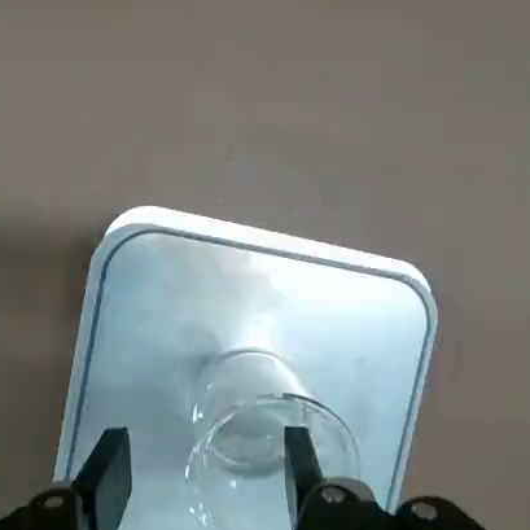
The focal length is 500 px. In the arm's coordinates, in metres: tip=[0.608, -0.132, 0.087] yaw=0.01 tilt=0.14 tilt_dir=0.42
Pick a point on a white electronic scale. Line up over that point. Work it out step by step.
White electronic scale: at (158, 293)
Going straight down, the gripper lands at: (203, 405)
Error right in the picture ~ -0.017 m
Error up in the picture ~ 0.043 m
Picture right, in the arm's axes = (cos(yaw), sin(yaw)) = (cos(0.01), sin(0.01)) = (1.000, 0.010)
Picture up, in the arm's axes = (-sin(yaw), cos(yaw)) = (-0.010, 1.000)
Move = error right * picture right + error up * picture up = -0.017 * (1.000, 0.010) + 0.043 * (-0.010, 1.000) = (-0.017, 0.043) m
Goal = tip + move = (0.608, -0.132) + (-0.017, 0.043) = (0.591, -0.089) m
Length of the move = sqrt((-0.017)**2 + 0.043**2) = 0.046 m
Lined up before moving (within 0.02 m)? 0.046 >= 0.02, so no
